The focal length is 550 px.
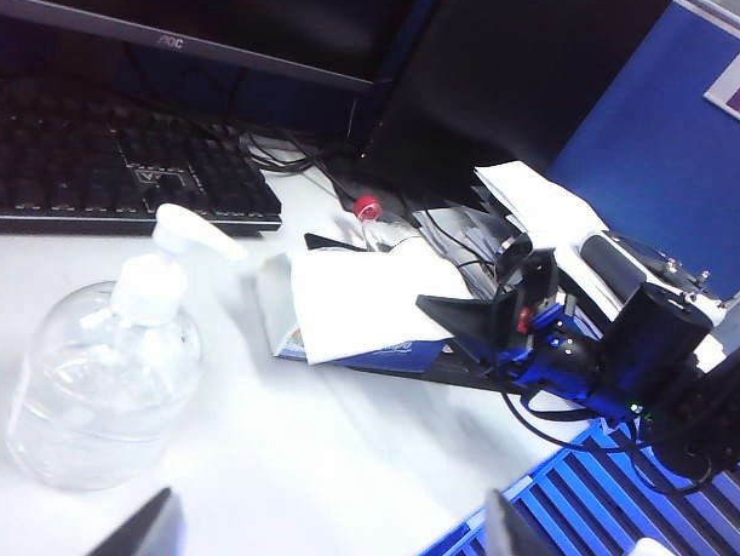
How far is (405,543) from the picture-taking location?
0.39 m

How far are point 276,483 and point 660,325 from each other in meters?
0.30

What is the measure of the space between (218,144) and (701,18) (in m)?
0.66

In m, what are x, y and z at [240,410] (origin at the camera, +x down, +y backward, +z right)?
(0.095, -0.399, -0.093)

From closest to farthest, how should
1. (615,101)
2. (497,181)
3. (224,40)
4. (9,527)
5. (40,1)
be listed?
1. (9,527)
2. (40,1)
3. (224,40)
4. (497,181)
5. (615,101)

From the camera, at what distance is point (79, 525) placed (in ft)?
0.95

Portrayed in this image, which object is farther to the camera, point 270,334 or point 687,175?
point 687,175

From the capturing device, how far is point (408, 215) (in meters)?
0.80

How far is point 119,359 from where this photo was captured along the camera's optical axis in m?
0.27

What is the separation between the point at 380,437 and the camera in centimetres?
44.8

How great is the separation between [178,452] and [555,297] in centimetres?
29.3

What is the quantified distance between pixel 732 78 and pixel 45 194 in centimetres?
80.4

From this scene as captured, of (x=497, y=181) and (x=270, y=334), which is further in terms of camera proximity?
(x=497, y=181)

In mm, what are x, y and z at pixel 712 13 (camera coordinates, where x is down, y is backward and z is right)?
(-354, -725, 459)

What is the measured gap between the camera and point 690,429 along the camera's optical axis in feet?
1.35

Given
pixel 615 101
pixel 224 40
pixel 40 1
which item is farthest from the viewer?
pixel 615 101

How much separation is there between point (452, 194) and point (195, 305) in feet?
1.64

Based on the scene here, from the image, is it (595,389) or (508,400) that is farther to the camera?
(508,400)

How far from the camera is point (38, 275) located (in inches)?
15.72

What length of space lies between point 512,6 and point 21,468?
0.66 m

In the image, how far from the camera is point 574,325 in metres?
0.43

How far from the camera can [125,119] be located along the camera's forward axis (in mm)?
523

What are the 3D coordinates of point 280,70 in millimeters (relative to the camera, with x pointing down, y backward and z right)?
(-219, -586, -95)
